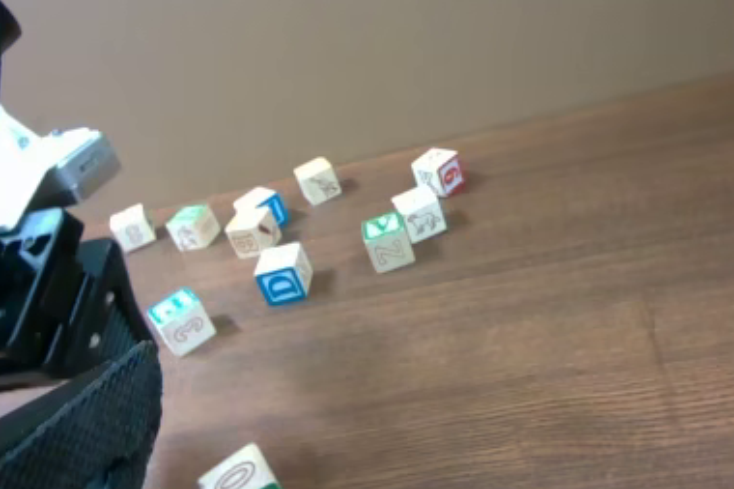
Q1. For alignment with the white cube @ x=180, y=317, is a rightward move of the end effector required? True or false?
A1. False

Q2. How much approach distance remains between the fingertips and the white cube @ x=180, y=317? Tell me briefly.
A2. Approximately 26.5 centimeters.

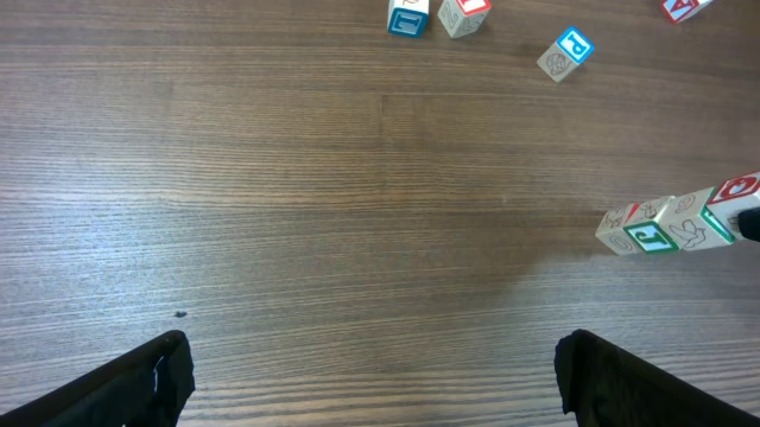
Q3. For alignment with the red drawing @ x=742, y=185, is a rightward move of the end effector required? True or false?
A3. True

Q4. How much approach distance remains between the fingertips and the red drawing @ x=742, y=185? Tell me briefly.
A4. Approximately 14.9 centimeters.

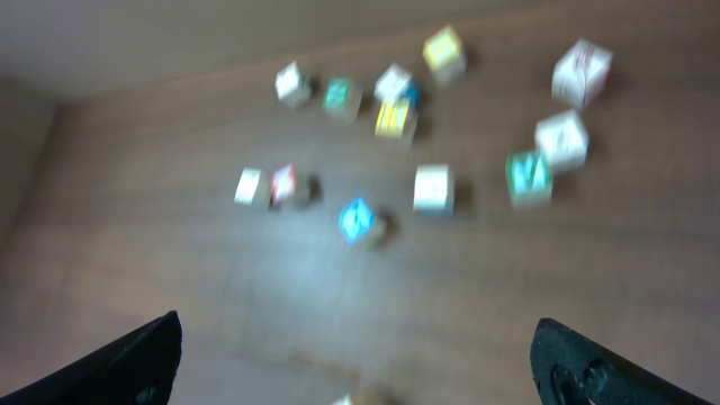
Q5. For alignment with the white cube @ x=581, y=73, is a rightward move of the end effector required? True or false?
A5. True

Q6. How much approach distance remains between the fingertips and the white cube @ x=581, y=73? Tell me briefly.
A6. Approximately 24.0 centimeters.

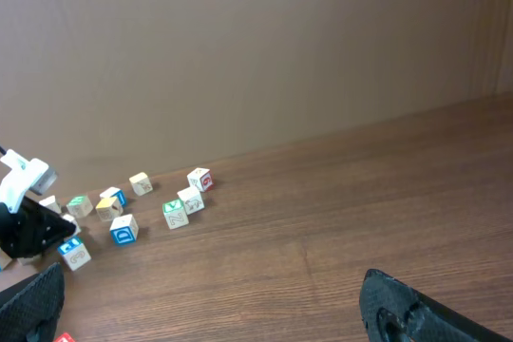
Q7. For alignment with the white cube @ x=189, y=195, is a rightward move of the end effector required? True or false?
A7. False

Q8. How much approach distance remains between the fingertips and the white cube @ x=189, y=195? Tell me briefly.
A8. Approximately 34.6 centimeters.

